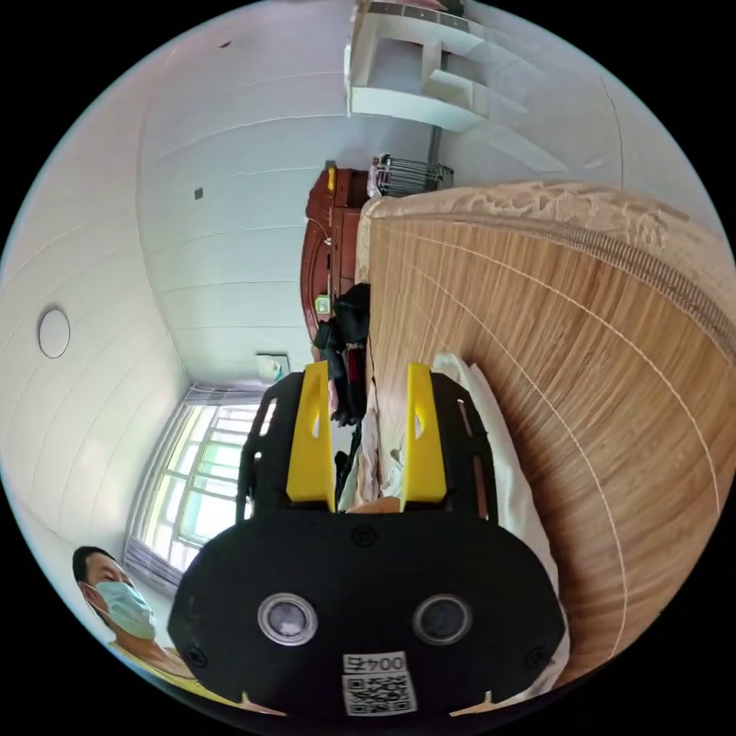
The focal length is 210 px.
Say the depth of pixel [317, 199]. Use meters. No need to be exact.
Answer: Roughly 1.42 m.
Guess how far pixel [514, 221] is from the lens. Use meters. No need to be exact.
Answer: Estimated at 0.15 m.
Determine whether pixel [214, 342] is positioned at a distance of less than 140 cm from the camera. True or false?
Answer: False.
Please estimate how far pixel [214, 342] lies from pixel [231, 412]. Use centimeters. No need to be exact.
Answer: Close to 105 cm.
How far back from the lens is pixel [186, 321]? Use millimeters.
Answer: It's roughly 2085 mm from the lens.
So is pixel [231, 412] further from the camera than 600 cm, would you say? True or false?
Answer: False.
